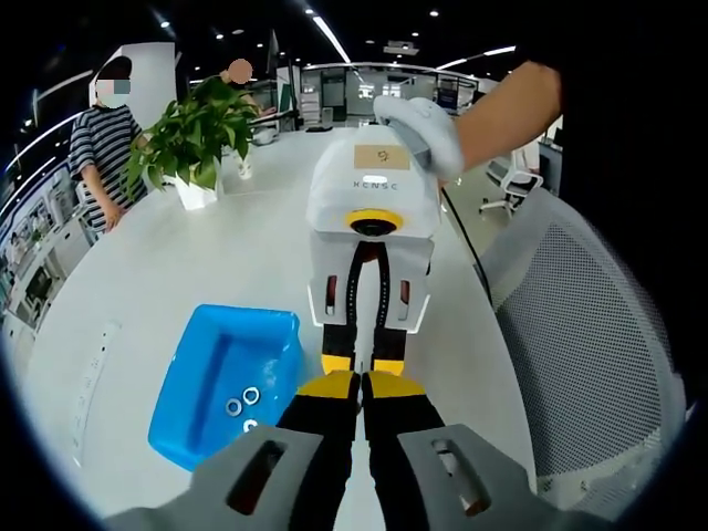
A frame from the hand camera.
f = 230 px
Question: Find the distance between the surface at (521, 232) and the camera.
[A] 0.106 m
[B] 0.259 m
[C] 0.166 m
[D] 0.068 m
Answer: [B]

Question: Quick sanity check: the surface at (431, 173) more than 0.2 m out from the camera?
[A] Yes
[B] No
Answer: [B]

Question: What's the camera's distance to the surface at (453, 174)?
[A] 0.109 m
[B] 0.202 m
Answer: [A]

